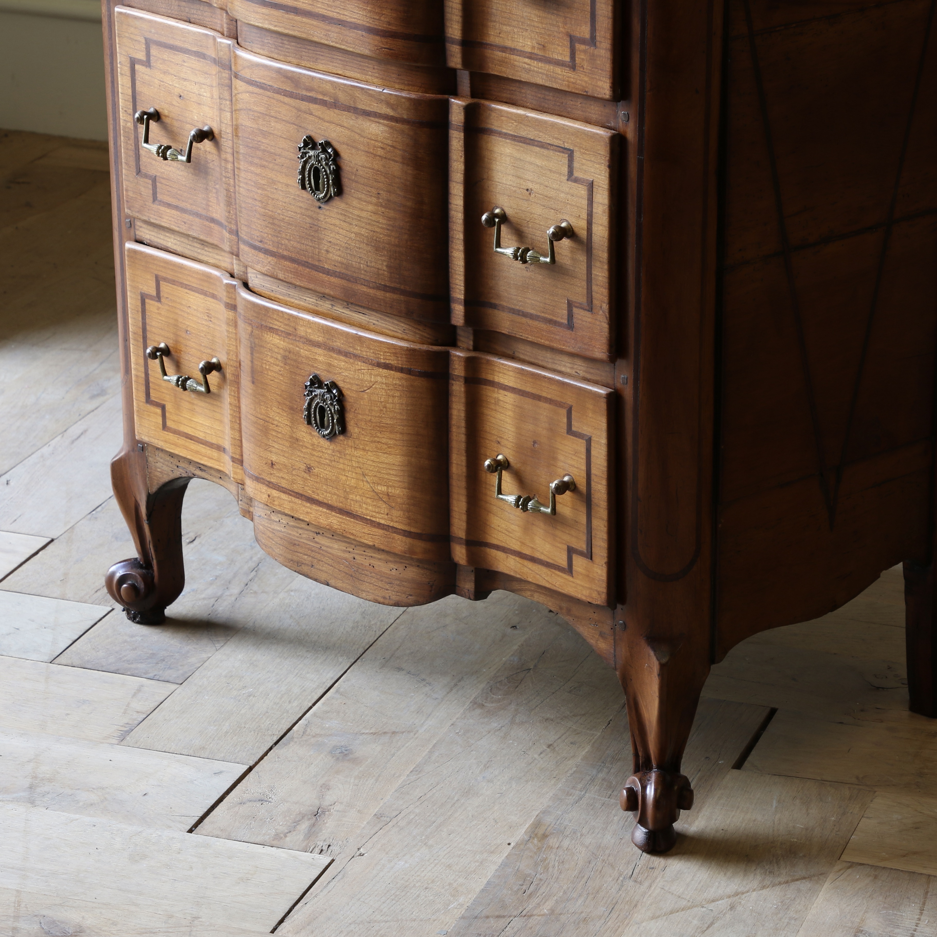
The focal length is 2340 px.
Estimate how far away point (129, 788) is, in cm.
214.6
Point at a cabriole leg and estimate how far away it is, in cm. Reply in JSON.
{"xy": [659, 734], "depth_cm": 200.8}
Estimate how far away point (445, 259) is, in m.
1.980
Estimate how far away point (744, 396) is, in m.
1.961
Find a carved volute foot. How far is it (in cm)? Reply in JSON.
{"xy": [656, 807], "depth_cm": 202.4}
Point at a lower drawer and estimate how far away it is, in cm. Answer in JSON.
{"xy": [374, 428], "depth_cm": 206.2}
